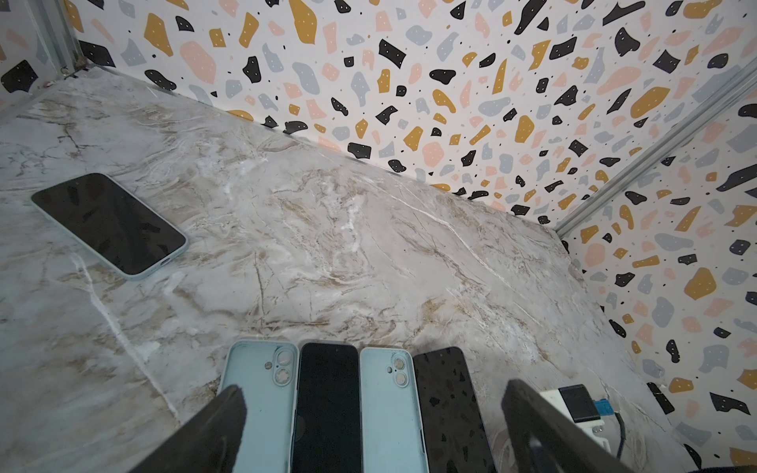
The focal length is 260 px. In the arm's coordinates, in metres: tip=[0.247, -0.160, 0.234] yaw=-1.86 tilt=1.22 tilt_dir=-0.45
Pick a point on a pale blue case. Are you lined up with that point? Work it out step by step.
Pale blue case: at (392, 426)
Where the gripper would land if lowered straight down: (276, 464)
Offset right in the image ≈ 0.122 m
Offset up in the image ≈ 0.035 m
Image right, in the arm's axes = (cos(yaw), sin(yaw)) = (cos(-1.86), sin(-1.86)) = (-0.285, -0.958)
Image up, in the arm's axes = (-sin(yaw), cos(yaw)) = (0.958, -0.285)
Move = offset right * image right + offset up * image up = 0.122 * (-0.285, -0.958) + 0.035 * (0.958, -0.285) = (-0.001, -0.127) m
New position = tip + move = (0.247, -0.160) + (-0.001, -0.127) = (0.246, -0.287) m
Distance to move = sqrt((-0.001)^2 + (-0.127)^2) = 0.127 m
Lined up (within 0.02 m)? 0.127 >= 0.02, so no
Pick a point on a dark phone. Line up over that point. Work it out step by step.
Dark phone: at (327, 450)
Where the gripper would land if lowered straight down: (276, 464)
Offset right in the image ≈ 0.047 m
Offset up in the image ≈ 0.011 m
Image right, in the arm's axes = (cos(yaw), sin(yaw)) = (cos(-1.86), sin(-1.86)) = (-0.285, -0.958)
Image up, in the arm's axes = (-sin(yaw), cos(yaw)) = (0.958, -0.285)
Move = offset right * image right + offset up * image up = 0.047 * (-0.285, -0.958) + 0.011 * (0.958, -0.285) = (-0.003, -0.048) m
New position = tip + move = (0.247, -0.160) + (-0.003, -0.048) = (0.244, -0.208) m
Distance to move = sqrt((-0.003)^2 + (-0.048)^2) = 0.048 m
Lined up to begin with (within 0.02 m)? 0.048 >= 0.02, so no
